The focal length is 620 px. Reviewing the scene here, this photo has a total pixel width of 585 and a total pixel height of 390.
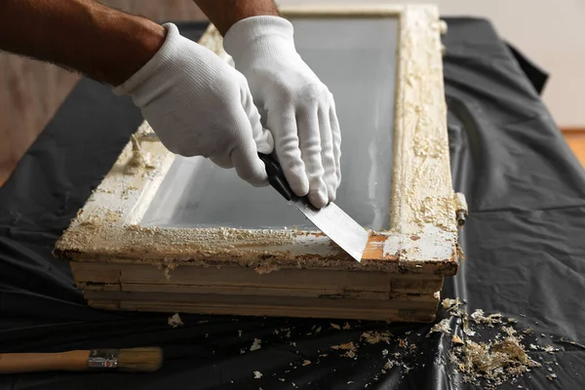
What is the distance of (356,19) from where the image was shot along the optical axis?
1788mm

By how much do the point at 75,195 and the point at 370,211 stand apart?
0.63 meters

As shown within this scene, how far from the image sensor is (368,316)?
3.22 ft

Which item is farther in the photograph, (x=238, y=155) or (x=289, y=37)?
(x=289, y=37)

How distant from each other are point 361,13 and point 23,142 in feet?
4.55

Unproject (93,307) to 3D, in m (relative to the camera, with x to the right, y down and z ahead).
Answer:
(-0.33, 0.19, 1.03)

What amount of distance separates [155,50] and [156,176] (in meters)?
0.31

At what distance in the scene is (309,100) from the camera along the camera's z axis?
1009mm

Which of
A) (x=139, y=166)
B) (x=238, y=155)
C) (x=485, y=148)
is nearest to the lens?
(x=238, y=155)

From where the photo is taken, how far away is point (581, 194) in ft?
3.96

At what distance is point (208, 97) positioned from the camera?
2.90 feet

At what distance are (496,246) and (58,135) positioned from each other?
1.02 metres

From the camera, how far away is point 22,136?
2355mm

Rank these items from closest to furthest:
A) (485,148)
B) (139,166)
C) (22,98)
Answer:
(139,166) → (485,148) → (22,98)

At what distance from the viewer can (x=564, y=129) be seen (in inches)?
108

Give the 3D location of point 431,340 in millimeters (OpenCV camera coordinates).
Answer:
(208, 218, 936)

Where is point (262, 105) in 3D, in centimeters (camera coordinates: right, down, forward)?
(-5, -15, 108)

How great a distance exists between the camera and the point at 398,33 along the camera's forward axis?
1639 mm

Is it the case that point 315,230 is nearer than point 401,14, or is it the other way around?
point 315,230

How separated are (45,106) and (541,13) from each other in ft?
6.49

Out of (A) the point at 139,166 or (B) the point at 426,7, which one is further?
(B) the point at 426,7

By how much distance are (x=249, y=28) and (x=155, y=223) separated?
0.39 metres

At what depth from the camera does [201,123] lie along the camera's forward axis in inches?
35.6
